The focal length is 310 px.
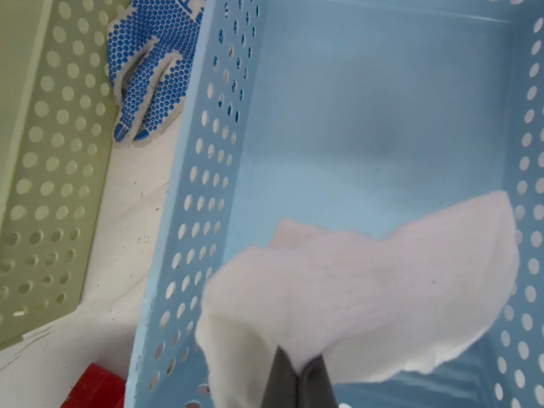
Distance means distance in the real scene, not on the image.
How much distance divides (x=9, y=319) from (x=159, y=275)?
11.4 cm

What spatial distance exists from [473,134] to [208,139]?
185 millimetres

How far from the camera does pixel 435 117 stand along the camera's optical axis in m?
0.213

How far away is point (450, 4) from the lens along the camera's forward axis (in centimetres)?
20.4

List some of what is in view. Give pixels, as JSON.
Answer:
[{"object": "white sock", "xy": [360, 291]}]

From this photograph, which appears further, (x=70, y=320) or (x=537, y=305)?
(x=70, y=320)

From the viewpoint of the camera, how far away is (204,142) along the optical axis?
17.6cm

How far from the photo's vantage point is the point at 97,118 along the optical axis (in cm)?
23.7

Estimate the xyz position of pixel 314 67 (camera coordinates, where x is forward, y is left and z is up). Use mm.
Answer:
(228, -33, 98)

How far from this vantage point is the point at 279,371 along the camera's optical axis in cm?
8.2

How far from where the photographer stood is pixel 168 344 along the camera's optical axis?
180 mm

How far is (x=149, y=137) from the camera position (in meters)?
0.251

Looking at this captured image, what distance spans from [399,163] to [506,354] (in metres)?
0.129

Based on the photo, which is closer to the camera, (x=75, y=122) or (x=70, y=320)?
(x=75, y=122)

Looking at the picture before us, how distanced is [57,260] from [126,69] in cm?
13.5

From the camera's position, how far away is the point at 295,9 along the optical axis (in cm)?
23.1

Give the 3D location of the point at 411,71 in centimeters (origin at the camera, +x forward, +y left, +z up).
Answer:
(21.7, -10.5, 9.3)

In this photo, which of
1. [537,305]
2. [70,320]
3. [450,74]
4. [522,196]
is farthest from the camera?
[70,320]
